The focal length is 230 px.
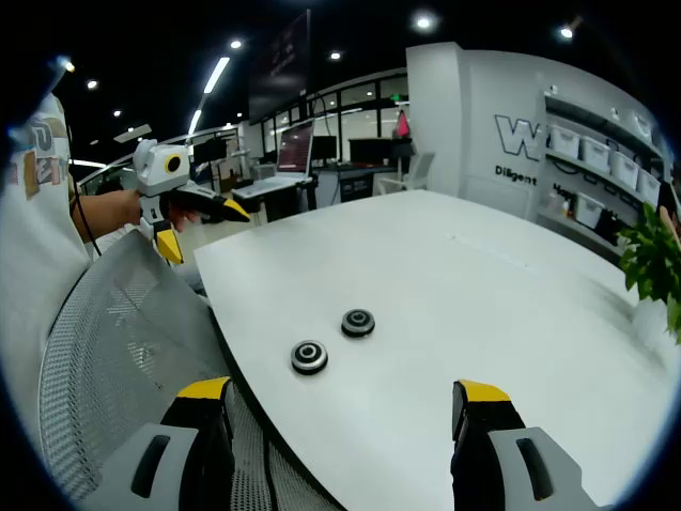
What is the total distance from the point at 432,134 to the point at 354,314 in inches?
95.98

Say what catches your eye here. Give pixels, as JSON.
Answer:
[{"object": "grey mesh chair", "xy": [118, 353]}]

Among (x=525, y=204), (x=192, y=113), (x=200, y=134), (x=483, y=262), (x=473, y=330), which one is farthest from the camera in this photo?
(x=200, y=134)

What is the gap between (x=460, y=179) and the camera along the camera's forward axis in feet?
6.531

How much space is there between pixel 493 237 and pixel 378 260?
0.413m

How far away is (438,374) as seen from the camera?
0.216m

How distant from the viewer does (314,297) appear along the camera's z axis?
35.5cm

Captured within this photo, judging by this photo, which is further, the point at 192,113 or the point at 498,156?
the point at 192,113

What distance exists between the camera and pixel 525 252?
495mm

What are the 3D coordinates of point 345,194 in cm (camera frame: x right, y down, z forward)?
(5.2, -62.1, 222.7)

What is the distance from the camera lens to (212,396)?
0.251 ft

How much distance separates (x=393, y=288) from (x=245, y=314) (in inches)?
9.69

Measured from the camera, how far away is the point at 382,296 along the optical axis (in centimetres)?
35.3

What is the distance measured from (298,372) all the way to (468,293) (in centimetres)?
30.7

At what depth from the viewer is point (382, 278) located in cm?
39.9

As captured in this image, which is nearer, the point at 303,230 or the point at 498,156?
the point at 303,230

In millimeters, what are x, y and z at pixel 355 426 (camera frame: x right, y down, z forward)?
(14, 162, 171)

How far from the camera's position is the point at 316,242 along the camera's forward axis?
1.812 feet
